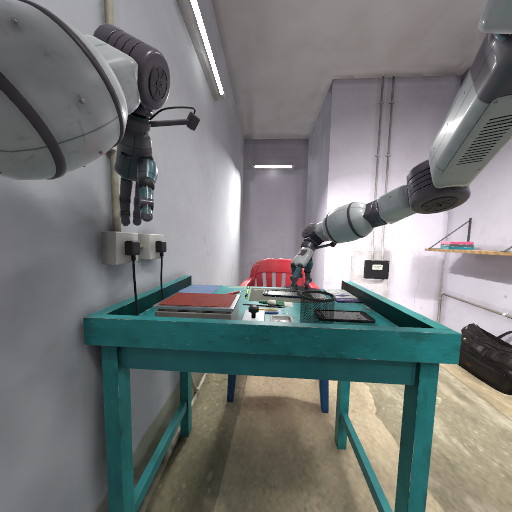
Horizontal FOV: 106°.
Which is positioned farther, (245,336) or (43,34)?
(245,336)

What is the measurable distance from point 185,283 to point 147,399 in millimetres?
444

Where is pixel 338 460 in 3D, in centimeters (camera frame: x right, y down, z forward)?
(35.1, 87.1, 81.8)

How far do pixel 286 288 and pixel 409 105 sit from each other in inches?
92.02

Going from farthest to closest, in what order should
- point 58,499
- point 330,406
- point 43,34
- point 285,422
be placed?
point 330,406 → point 285,422 → point 58,499 → point 43,34

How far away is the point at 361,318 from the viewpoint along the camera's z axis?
560 millimetres

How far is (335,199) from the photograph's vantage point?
6.550 feet

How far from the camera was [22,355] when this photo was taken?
1.086ft

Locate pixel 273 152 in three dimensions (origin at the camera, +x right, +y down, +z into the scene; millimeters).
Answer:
(279, -1652, 3064)

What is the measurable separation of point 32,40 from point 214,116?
60.32 inches

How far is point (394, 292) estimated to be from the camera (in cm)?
203.2

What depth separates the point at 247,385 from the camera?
123.3 centimetres

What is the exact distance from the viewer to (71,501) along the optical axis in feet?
1.386

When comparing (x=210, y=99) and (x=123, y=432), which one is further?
(x=210, y=99)

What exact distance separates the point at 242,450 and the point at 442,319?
7.495 ft

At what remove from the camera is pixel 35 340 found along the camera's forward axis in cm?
34.9

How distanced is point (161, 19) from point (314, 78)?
174.7cm

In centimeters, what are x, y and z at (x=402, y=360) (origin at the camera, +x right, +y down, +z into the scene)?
(30.4, 21.7, 39.8)

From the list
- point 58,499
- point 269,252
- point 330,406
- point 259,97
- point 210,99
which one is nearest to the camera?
point 58,499

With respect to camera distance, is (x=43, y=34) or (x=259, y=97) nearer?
(x=43, y=34)

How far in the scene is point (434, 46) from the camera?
1579 mm

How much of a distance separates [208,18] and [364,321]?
6.465 ft

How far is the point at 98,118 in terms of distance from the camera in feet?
0.723
